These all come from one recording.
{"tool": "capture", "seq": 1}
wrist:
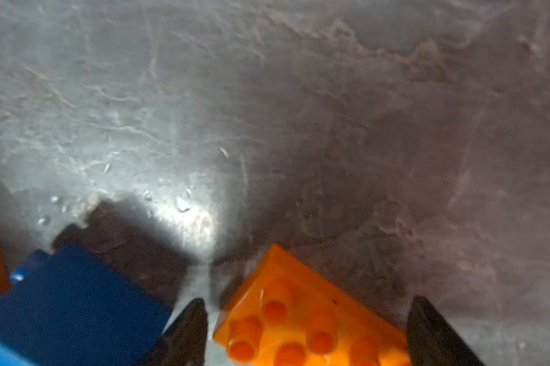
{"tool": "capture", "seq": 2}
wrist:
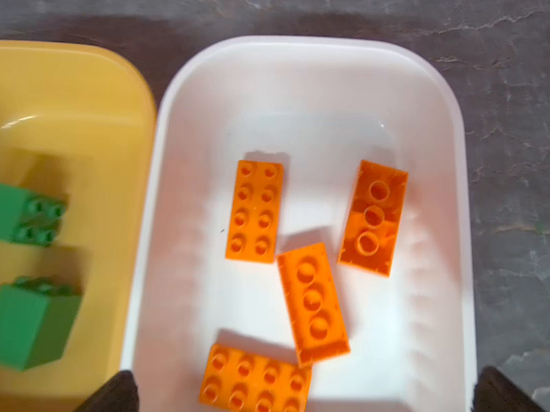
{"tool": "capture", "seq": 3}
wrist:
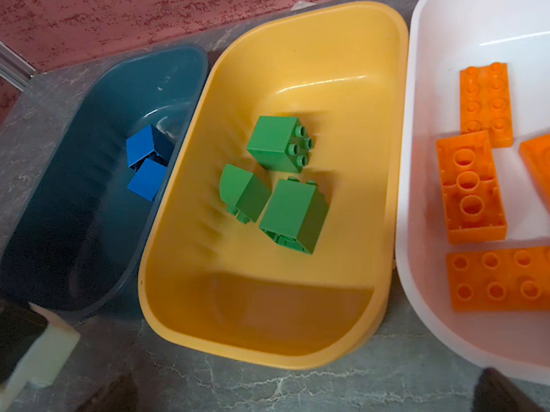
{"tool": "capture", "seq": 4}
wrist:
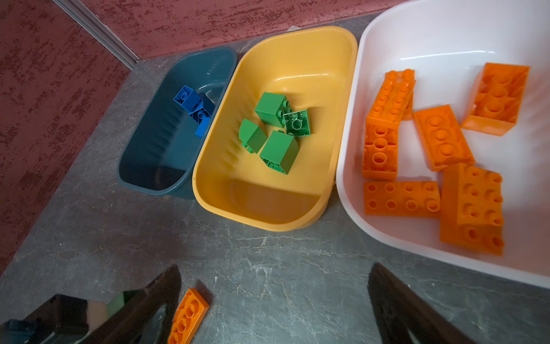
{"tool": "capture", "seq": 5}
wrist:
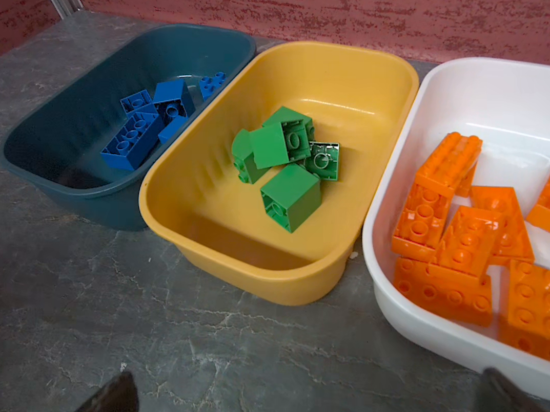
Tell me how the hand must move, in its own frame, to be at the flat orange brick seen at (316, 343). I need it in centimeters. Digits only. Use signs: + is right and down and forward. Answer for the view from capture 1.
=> (0.5, 0.2, -0.6)
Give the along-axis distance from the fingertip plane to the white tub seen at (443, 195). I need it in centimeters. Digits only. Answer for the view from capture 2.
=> 10.7
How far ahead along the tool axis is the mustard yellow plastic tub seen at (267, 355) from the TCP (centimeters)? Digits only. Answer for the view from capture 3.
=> 5.8
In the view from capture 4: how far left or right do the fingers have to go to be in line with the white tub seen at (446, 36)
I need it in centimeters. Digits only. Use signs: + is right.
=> 20.3
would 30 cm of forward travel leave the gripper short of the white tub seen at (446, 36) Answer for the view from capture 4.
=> No.
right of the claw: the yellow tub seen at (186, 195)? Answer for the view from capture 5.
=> No.
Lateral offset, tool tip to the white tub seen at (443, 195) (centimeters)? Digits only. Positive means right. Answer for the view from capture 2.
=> 8.0
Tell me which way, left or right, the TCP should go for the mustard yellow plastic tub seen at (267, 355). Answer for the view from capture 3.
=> left
